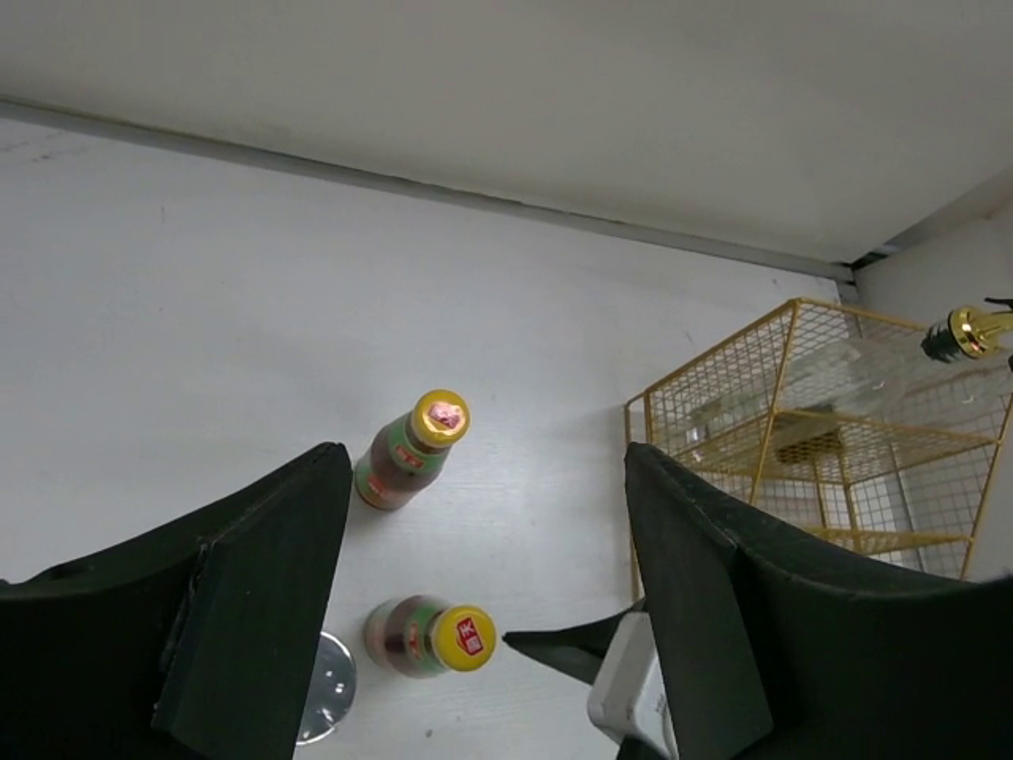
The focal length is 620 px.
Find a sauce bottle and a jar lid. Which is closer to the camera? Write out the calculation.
Sauce bottle: pixel (405, 458), depth: about 39.6 cm
Jar lid: pixel (466, 632), depth: about 32.4 cm
Comparison: 32.4 < 39.6
Closer to the camera: jar lid
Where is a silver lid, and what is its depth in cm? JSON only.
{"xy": [333, 684], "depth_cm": 33.0}
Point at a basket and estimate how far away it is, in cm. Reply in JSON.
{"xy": [909, 482], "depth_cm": 79.1}
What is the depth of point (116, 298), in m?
0.495
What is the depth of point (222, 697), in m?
0.083
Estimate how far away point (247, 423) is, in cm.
50.0
